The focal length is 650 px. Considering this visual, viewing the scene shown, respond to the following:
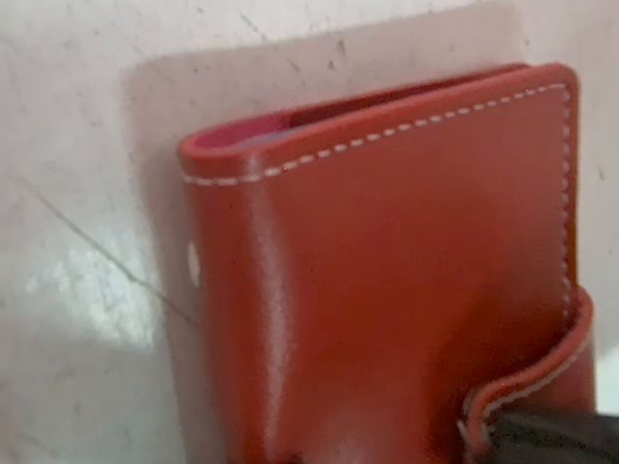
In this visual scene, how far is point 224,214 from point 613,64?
0.360 feet

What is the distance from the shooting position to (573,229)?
0.388 feet

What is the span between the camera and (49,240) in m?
0.082

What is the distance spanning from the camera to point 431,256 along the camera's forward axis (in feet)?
0.328

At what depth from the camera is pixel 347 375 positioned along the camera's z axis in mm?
96

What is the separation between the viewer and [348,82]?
0.104 metres

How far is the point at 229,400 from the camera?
0.089 meters

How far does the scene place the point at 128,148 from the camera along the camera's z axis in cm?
8.5

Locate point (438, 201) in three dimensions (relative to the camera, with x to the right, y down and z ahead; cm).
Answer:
(1.9, -0.5, 9.8)

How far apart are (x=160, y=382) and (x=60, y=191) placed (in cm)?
3.1

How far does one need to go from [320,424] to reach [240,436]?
0.47 inches

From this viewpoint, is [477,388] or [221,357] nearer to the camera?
[221,357]

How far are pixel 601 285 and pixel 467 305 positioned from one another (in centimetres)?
7.2

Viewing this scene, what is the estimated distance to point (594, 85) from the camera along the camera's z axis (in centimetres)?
14.5

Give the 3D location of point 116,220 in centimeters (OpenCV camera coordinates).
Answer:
(-2.6, -0.2, 8.7)

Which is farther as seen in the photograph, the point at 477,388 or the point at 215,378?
the point at 477,388

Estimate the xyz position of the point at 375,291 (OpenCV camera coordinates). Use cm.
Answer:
(0.9, 0.7, 9.5)

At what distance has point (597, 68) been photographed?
14.4 centimetres

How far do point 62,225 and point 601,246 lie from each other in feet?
0.417
